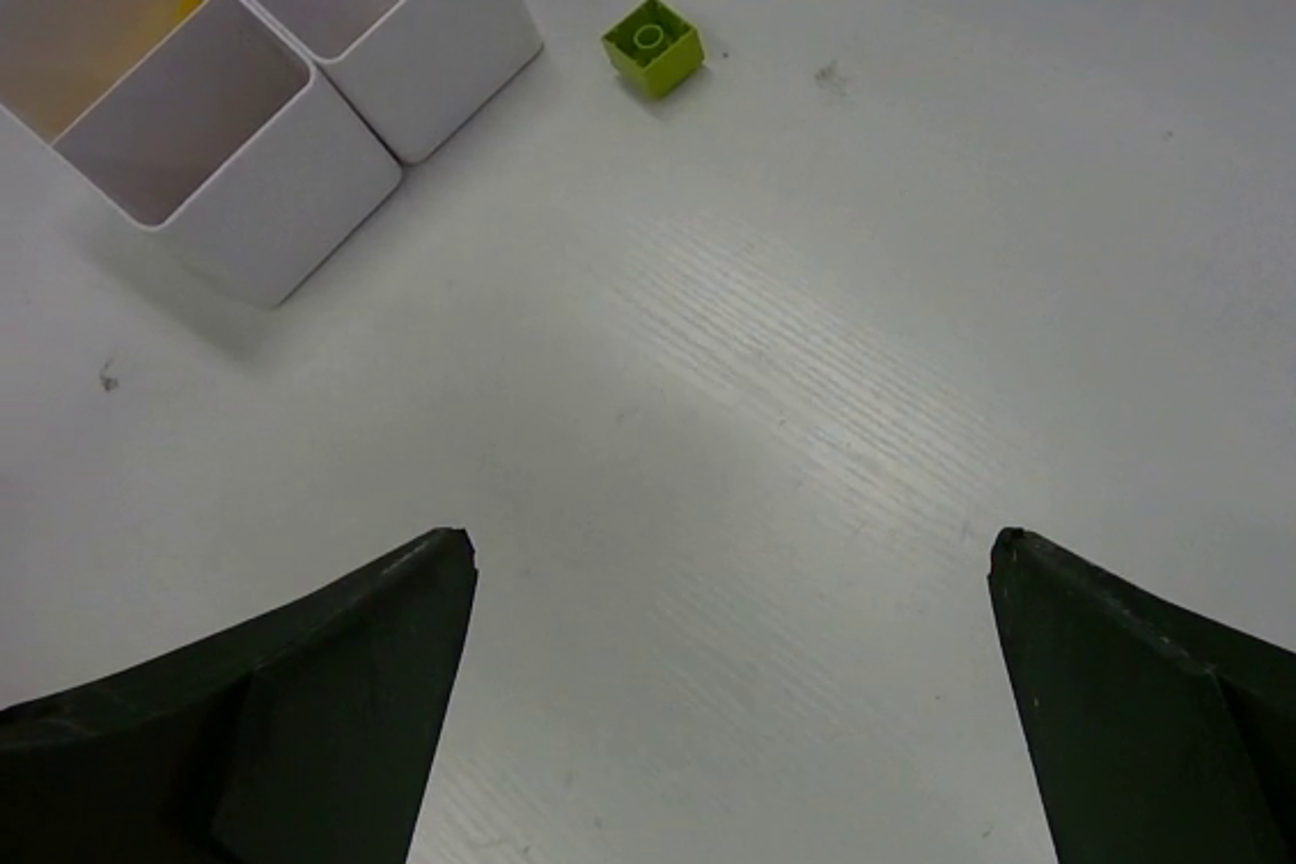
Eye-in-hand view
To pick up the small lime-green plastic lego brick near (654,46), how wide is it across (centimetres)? 3.6 cm.
